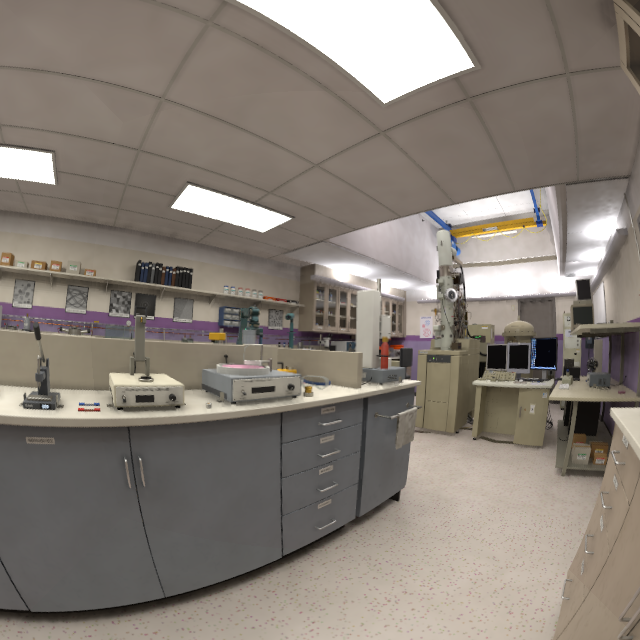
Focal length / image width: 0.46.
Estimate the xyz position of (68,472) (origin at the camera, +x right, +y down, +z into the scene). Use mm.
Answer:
(-774, 470, 572)

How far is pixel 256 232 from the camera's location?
338.3 cm

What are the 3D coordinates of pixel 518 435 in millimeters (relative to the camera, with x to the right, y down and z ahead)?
(2324, 1352, 2683)

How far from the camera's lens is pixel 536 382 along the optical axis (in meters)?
2.777

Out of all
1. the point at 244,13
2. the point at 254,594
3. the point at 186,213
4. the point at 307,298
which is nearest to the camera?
the point at 244,13

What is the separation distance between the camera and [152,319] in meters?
3.243

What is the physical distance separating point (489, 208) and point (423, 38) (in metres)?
5.229

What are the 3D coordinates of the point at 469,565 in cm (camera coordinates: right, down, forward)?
(79.7, 130.8, 101.7)

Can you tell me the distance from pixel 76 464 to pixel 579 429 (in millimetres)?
4309

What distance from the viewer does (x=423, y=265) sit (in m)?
5.584

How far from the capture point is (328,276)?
494.1 centimetres

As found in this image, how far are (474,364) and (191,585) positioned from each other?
167.83 inches

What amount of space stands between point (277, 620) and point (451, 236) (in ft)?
22.113

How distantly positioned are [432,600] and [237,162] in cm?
291.5

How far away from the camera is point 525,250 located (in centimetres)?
508.3

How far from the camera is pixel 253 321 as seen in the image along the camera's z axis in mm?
1806

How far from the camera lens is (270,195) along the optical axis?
2454 mm

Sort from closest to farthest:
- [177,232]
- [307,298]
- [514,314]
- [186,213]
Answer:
[186,213] < [177,232] < [307,298] < [514,314]

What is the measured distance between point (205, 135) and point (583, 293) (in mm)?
4477

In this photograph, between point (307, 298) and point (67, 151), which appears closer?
point (67, 151)

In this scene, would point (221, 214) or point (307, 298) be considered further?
point (307, 298)

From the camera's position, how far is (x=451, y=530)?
1.386 meters

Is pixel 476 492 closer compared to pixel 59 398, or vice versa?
pixel 59 398
